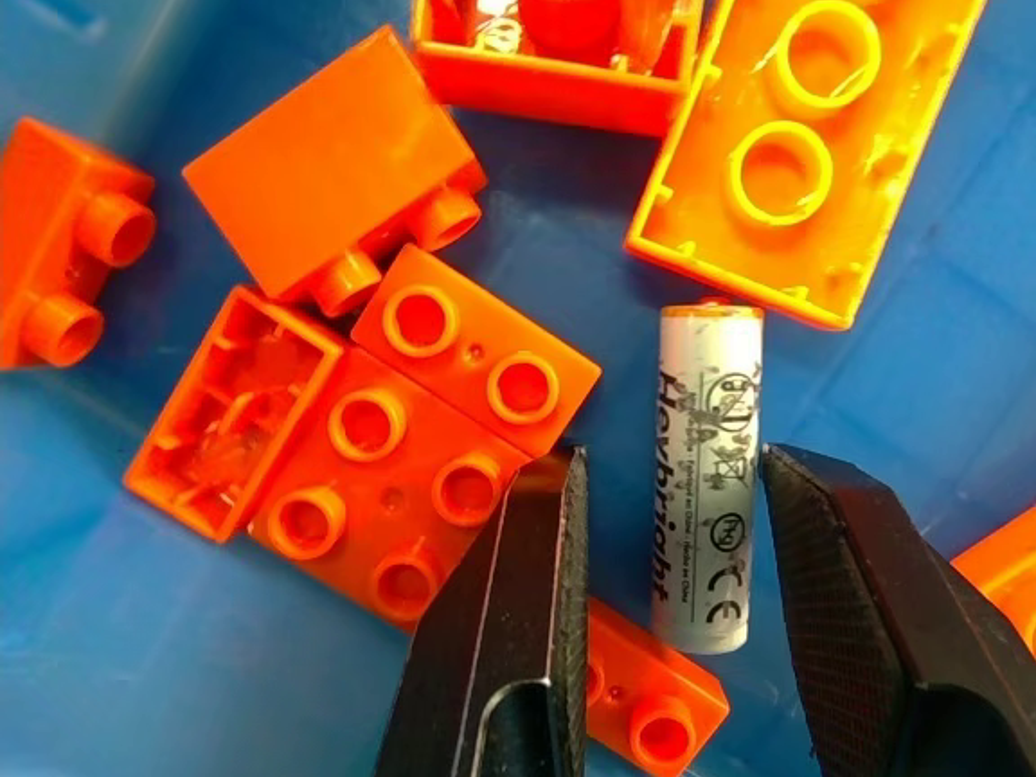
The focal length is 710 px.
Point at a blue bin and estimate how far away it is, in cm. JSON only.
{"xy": [1008, 333], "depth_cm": 10.8}
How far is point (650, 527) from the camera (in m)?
0.11
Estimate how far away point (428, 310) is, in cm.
9.4
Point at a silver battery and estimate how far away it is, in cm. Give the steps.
Pixel: (707, 477)
Edges: (700, 653), (712, 303)
Span in the image = sqrt((712 - 700)^2 + (653 - 303)^2) = 350 px
Real span ≈ 5.0 cm
Distance = focal length * real span / span in the image = 710 * 5.0 / 350 = 10.1 cm
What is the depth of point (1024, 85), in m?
0.10
